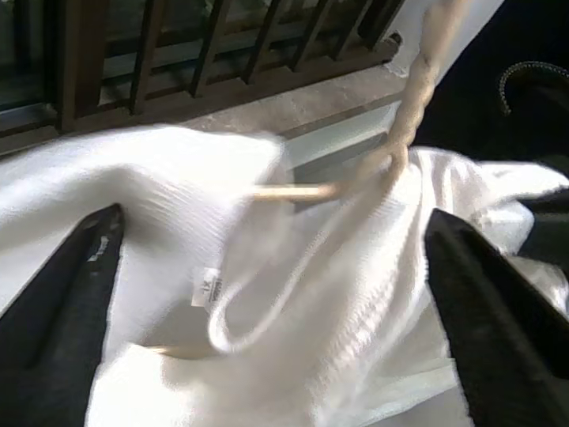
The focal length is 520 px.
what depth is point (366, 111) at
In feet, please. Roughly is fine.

Approx. 4 ft

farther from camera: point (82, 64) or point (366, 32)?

Point (366, 32)

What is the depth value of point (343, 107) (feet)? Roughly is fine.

Approx. 4 ft

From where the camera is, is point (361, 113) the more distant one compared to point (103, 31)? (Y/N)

Y

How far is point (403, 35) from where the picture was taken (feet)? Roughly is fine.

Approx. 4 ft

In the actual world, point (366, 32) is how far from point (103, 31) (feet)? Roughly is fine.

Approx. 2 ft

